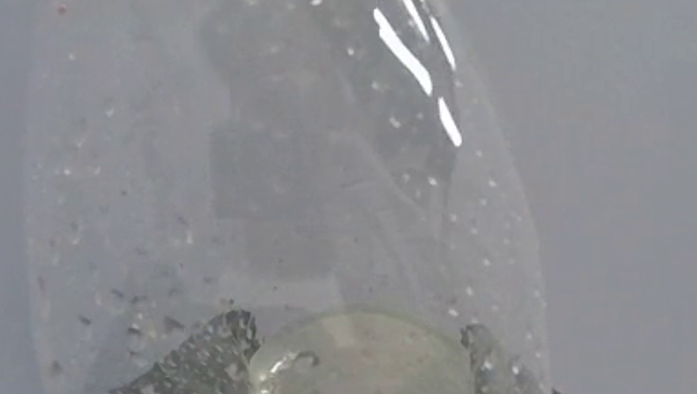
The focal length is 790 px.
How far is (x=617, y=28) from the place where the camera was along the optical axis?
23.72 inches

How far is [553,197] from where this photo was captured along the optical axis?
636 mm

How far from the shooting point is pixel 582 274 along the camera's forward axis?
2.223ft

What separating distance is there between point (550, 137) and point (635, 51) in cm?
9.7

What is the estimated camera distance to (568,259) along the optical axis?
2.180ft

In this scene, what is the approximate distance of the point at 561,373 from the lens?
709mm

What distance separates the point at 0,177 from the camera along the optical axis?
1.554 feet

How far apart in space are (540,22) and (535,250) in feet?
0.611

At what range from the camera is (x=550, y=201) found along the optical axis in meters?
0.636

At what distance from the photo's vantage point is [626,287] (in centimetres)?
70.3

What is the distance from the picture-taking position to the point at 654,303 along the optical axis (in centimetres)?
72.4

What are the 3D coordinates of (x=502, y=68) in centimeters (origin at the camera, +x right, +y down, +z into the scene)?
(11.3, -9.3, 57.8)

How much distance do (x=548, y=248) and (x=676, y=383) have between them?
0.255 m

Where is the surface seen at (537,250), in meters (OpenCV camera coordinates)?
(0.157, 0.045, 0.648)

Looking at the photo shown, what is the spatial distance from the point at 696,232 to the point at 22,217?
0.567 meters

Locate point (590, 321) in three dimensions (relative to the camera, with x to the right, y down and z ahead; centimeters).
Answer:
(21.9, 11.3, 70.0)
